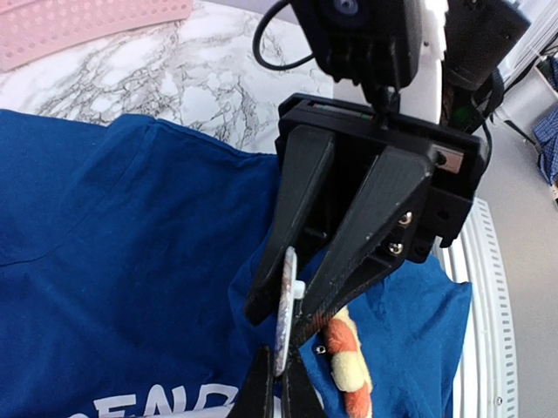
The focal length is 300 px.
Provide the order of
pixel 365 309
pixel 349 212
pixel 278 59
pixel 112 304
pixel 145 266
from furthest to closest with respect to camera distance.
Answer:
pixel 278 59
pixel 365 309
pixel 145 266
pixel 112 304
pixel 349 212

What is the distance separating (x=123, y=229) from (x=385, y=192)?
17.5cm

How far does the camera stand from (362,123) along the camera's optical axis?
0.116m

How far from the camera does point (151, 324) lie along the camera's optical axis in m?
0.167

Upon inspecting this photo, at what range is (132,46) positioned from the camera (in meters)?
0.299

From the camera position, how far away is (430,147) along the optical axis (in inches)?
3.94

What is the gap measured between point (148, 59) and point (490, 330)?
1.656ft

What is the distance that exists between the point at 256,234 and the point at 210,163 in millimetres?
71

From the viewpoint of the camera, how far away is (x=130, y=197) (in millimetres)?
204

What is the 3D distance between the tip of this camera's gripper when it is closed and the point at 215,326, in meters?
0.100

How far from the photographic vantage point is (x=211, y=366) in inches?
6.48

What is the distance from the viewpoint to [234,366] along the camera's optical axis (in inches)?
3.00

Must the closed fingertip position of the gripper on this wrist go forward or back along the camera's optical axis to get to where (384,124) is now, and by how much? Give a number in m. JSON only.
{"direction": "forward", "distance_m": 0.021}

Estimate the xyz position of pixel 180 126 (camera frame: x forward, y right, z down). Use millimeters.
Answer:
(242, -84, -67)

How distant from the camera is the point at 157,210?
20.7 cm

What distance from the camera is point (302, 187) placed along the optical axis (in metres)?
0.109

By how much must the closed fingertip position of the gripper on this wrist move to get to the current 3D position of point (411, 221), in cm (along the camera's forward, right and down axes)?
(1.8, 5.3, -4.6)

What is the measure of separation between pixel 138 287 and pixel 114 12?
0.326 metres

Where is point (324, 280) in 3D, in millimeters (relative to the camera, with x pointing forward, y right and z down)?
(92, 15, 24)

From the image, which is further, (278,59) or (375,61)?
(278,59)

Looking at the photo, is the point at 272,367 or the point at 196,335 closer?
the point at 272,367

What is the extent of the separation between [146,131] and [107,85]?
9.7 cm

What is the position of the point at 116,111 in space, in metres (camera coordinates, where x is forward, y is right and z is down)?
(0.245, -0.152, -0.089)

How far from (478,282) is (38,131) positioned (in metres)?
0.491

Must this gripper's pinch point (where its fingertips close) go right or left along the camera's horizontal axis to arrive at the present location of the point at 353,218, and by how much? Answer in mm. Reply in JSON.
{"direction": "right", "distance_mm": 25}

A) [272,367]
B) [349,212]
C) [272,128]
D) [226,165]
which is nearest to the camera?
[272,367]

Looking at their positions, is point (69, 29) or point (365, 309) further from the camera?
point (69, 29)
